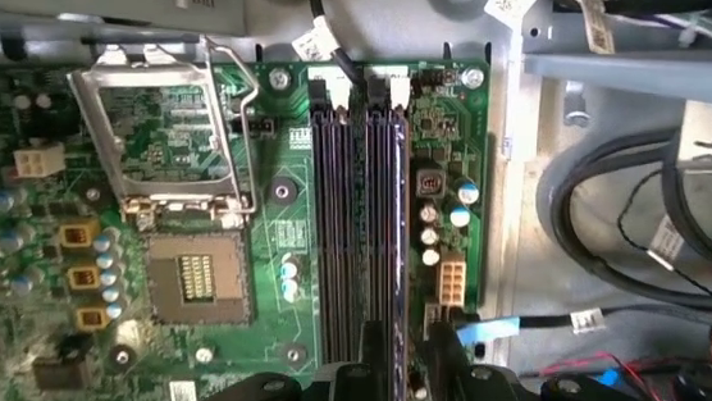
With image x growing to the right, if the target is the ram and the gripper is at the bare processor socket, is the error (target x minus gripper x) positive or negative?
Answer: positive
Shove the ram away from the bare processor socket: does it go right or left in this picture?
Answer: right
